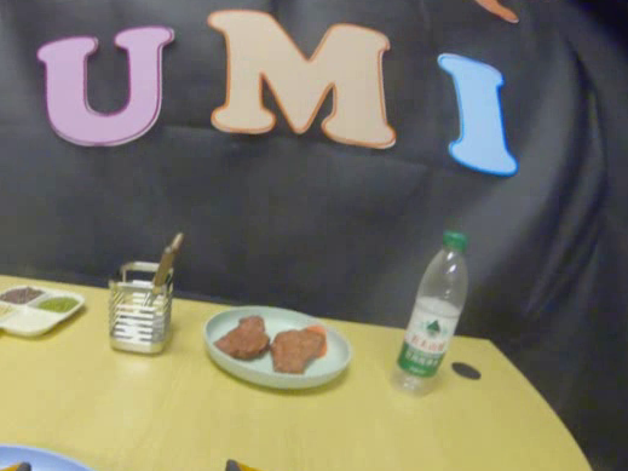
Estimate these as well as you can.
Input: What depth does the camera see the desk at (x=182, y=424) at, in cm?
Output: approx. 34.0 centimeters
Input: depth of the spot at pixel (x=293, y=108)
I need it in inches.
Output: approx. 31.2 inches
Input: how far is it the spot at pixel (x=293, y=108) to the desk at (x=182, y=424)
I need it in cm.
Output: approx. 69.3 centimeters
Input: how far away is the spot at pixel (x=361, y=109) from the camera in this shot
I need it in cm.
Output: approx. 80.8 centimeters
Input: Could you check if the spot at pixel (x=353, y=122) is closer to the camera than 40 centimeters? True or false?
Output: false
